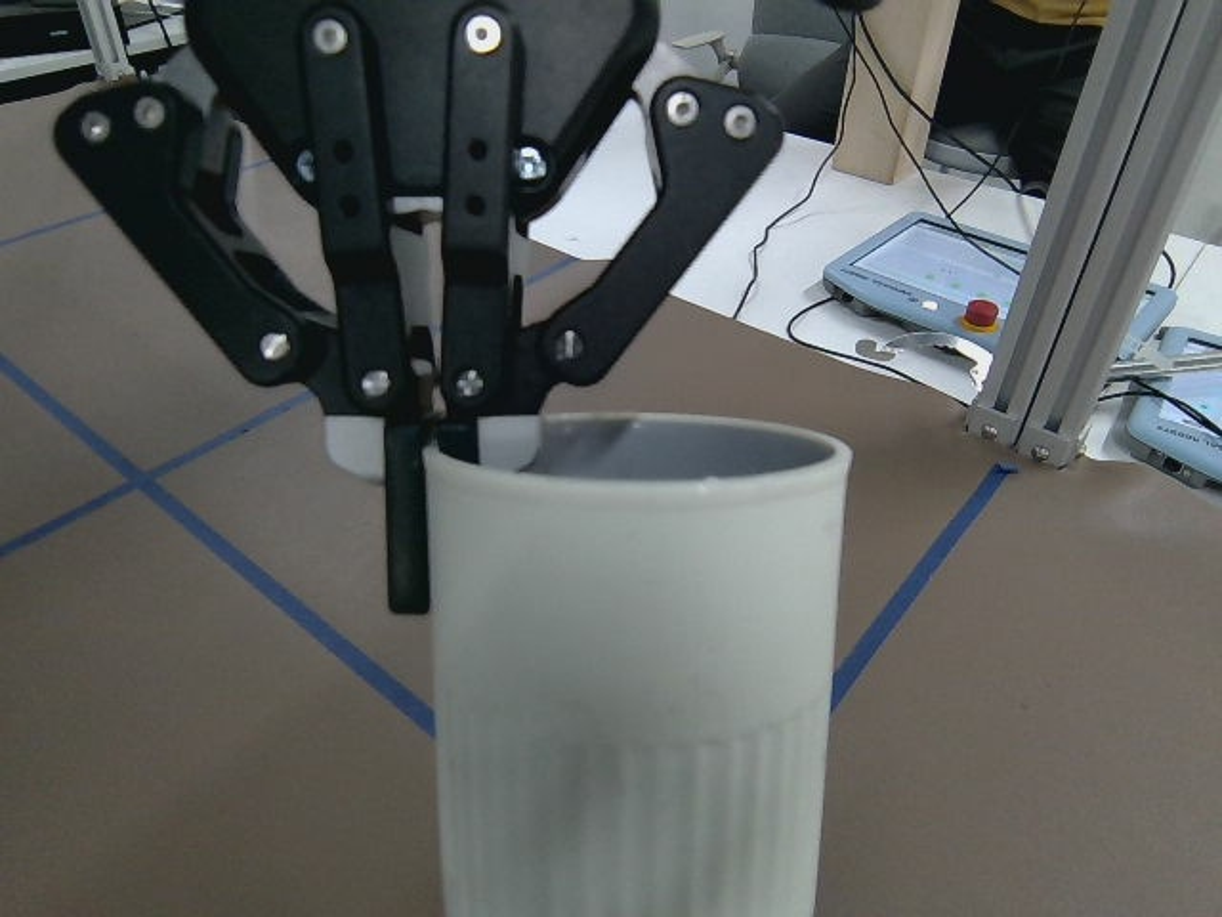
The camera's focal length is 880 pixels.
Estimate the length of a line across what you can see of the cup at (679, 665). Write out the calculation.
Real span ≈ 7.6 cm
Edges: (436, 665), (831, 665)
Span in the image = 831 - 436 = 395 px
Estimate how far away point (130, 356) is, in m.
0.643
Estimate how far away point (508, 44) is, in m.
0.157
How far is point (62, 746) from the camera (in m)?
0.392
